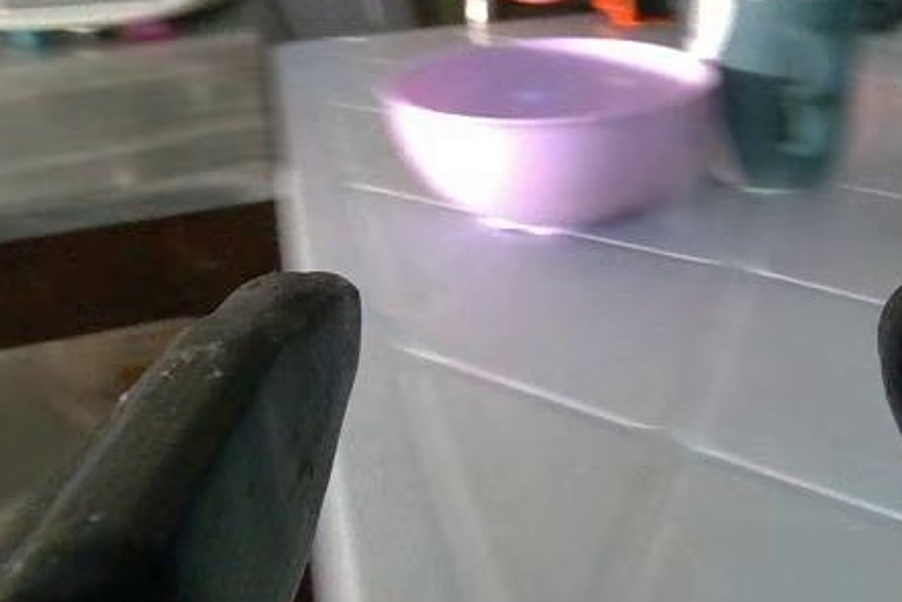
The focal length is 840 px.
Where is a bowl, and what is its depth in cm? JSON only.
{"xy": [547, 125], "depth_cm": 31.6}
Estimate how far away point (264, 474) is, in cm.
7.1
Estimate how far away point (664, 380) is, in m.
0.276
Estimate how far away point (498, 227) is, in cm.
38.2
